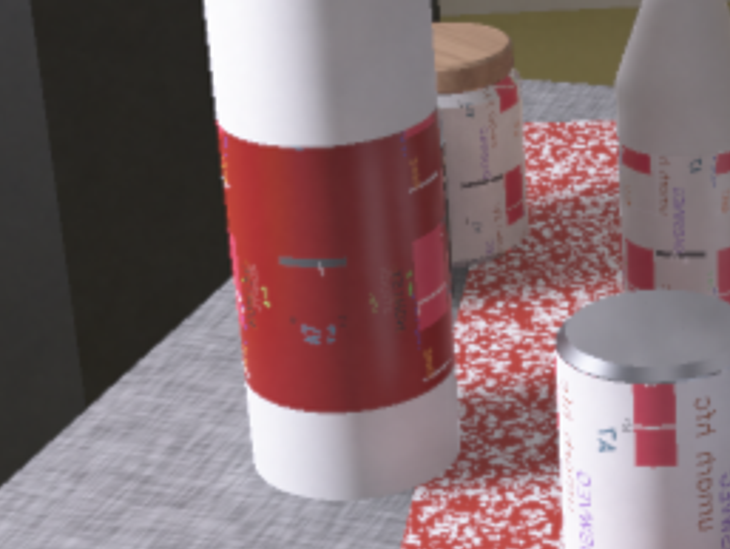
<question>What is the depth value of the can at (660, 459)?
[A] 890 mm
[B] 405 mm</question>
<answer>A</answer>
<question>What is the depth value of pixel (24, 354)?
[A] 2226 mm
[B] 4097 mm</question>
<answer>A</answer>
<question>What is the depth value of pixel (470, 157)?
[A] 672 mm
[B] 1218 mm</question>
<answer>B</answer>
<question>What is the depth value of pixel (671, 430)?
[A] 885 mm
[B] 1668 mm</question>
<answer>A</answer>
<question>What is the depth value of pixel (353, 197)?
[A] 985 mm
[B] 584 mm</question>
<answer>A</answer>
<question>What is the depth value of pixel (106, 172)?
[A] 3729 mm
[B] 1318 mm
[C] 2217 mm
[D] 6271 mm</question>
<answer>C</answer>
